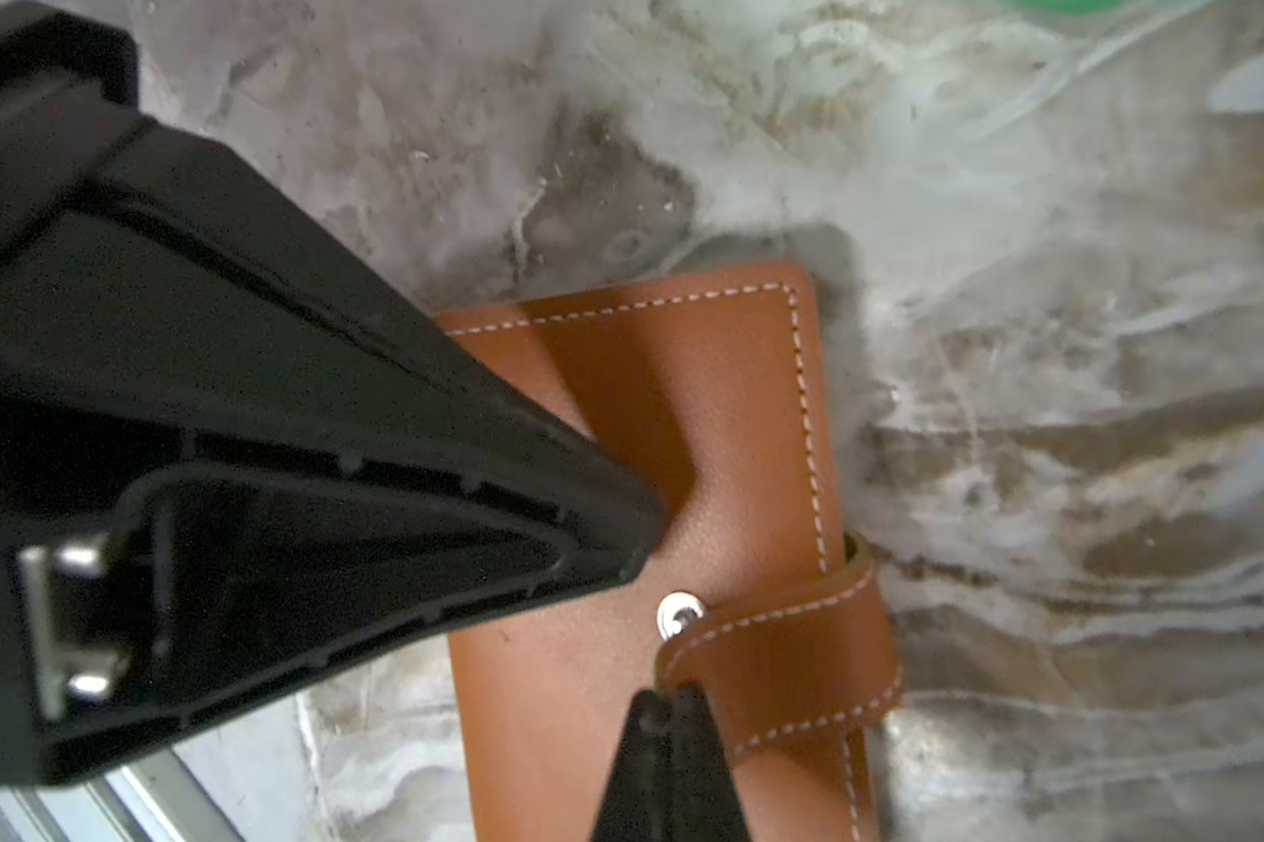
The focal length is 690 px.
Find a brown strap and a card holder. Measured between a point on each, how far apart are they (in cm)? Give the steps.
Brown strap: pixel (789, 656), depth ≈ 10.3 cm
Card holder: pixel (674, 367), depth ≈ 11.0 cm
Difference in the image plane ≈ 4.4 cm
Depth difference = 11.0 - 10.3 = 0.7 cm
Total distance = sqrt(difference in the image plane^2 + depth difference^2) = sqrt(4.4^2 + 0.7^2) = 4.5 cm
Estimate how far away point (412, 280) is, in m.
0.145
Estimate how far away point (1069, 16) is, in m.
0.100
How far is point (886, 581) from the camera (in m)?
0.115
